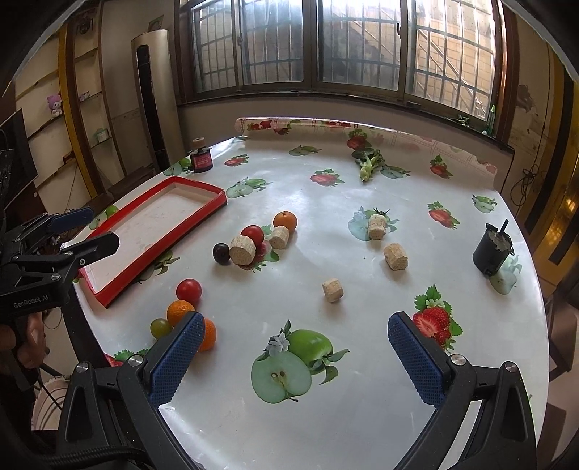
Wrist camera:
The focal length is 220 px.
the surface at column 137, row 212 camera depth - 413 millimeters
the surface at column 159, row 118 range from camera - 1464 millimeters
farthest of the surface at column 257, row 197 and the surface at column 125, row 130 - the surface at column 125, row 130
depth offset the surface at column 180, row 205 relative to the surface at column 192, row 280 - 168 millimeters
camera-to-surface at column 449, row 188 distance - 468 millimeters
dist the surface at column 159, row 118 to the surface at column 125, row 130 - 473 millimeters
